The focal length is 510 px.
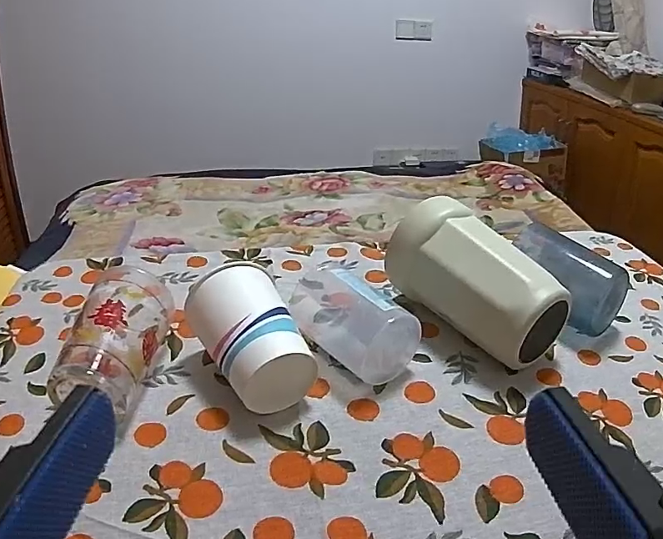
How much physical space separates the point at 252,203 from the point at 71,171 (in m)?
1.291

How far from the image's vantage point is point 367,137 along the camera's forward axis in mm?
2339

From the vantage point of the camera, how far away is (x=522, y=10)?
2.157 m

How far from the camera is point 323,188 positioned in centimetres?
145.6

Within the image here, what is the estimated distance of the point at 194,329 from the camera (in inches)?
13.37

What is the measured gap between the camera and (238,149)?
88.30 inches

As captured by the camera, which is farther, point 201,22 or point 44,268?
point 201,22

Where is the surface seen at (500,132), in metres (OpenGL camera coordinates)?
(0.751, 0.600, -2.127)

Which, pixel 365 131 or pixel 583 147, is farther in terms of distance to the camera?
pixel 365 131

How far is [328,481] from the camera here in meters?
0.271

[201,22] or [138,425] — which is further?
[201,22]

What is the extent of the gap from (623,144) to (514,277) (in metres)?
1.704

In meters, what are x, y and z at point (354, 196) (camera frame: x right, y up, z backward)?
(0.062, 0.200, -1.400)

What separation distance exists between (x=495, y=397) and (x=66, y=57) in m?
2.234

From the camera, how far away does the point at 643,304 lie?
0.435 m

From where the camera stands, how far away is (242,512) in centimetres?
24.9

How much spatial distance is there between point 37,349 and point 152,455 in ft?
0.505

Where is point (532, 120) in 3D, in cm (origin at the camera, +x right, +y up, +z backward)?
(97.8, 71.2, -228.0)

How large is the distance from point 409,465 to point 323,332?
0.360 feet

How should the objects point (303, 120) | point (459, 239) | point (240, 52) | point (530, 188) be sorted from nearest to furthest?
point (459, 239), point (530, 188), point (240, 52), point (303, 120)

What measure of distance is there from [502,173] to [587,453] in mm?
1553

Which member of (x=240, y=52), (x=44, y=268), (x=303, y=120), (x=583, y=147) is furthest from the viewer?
(x=303, y=120)

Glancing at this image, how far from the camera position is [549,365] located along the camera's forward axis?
1.191 feet
